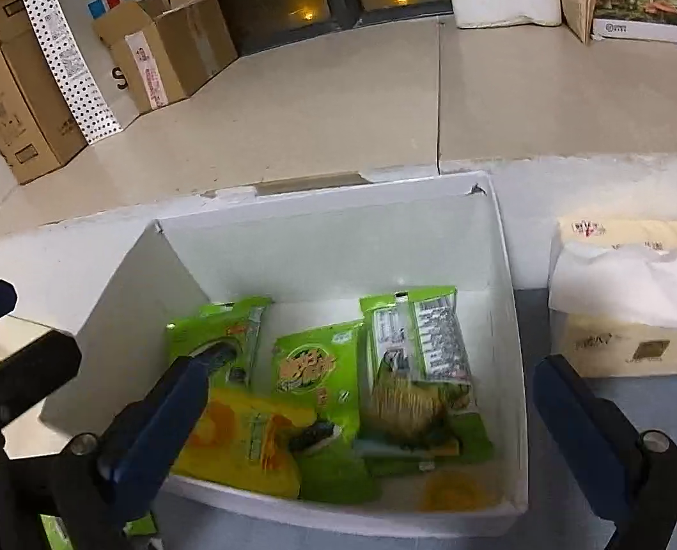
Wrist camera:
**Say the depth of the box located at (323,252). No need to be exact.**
Around 0.31 metres.

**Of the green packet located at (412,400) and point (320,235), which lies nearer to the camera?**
The green packet located at (412,400).

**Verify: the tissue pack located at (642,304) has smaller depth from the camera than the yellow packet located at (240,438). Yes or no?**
Yes.

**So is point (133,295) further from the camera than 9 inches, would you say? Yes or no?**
Yes.

